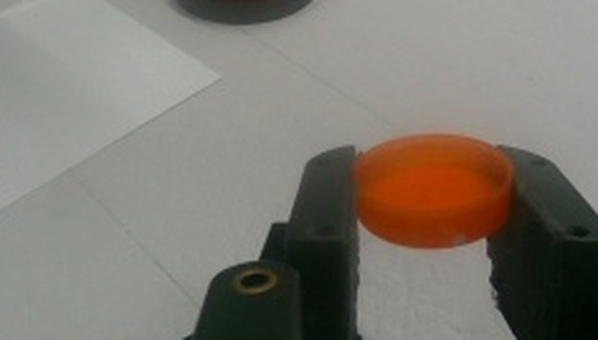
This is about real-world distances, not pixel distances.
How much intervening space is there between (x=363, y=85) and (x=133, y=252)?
10.4cm

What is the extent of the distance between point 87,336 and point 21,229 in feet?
0.15

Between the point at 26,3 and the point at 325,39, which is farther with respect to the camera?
the point at 26,3

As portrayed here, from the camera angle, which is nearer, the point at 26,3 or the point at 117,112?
the point at 117,112

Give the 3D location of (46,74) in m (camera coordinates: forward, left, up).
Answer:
(0.230, 0.097, 0.037)

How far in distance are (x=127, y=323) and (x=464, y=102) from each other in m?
0.14

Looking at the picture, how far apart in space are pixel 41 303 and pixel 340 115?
11.1 cm

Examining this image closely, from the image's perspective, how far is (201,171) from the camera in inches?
7.48

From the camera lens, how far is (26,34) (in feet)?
0.82

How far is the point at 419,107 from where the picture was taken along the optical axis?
0.20m

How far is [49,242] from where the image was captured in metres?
0.17

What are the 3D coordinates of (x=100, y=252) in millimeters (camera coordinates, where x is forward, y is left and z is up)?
(171, 57, -24)

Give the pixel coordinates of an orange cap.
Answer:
[437,191]

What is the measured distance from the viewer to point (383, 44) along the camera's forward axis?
0.23 metres

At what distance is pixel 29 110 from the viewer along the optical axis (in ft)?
0.71

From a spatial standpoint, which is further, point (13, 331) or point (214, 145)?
point (214, 145)

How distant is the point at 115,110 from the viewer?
0.21 m

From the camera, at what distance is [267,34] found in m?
0.24
